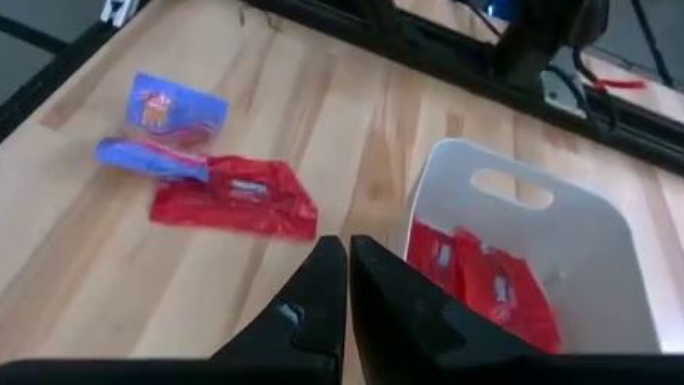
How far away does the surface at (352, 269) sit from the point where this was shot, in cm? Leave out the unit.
9.4
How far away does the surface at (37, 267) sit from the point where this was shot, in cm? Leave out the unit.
25.7
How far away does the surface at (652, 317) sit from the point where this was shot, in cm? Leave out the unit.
27.3
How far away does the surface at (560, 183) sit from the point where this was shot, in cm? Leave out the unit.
32.8
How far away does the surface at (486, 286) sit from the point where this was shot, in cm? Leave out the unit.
31.4
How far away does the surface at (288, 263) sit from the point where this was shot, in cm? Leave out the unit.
31.3
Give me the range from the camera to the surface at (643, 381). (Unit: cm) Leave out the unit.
3.6
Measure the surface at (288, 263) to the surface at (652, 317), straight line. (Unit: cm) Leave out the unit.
20.8
